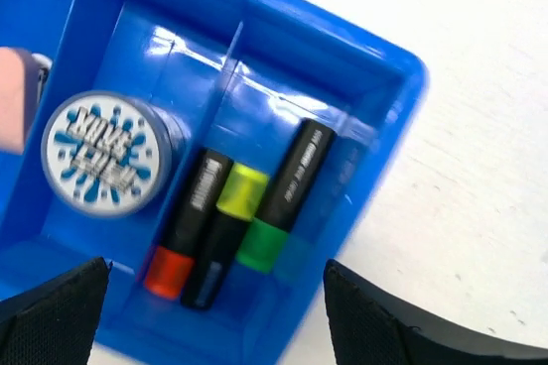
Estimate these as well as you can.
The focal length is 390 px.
Query: Which way must you shift to be aligned with the pink eraser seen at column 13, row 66: left or right?
Result: Left
Query: How much more must the gripper move forward for its fingers to be level with the pink eraser (m)?
Result: 0.124 m
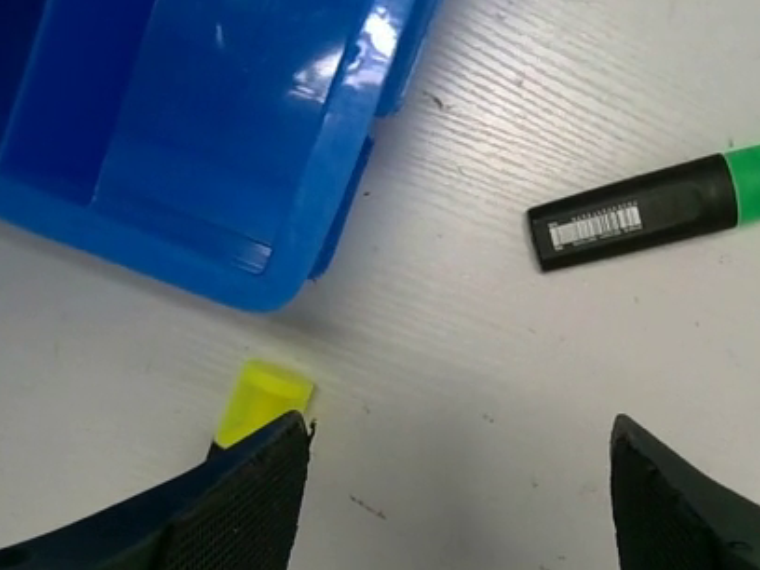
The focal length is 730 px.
Query: Which way must you shift to be aligned with the yellow-capped marker seen at column 269, row 390: left or right?
Result: Left
Query: How much more must the gripper move forward for its fingers to be level with the green-capped marker seen at column 712, row 194 (m)?
Result: 0.124 m
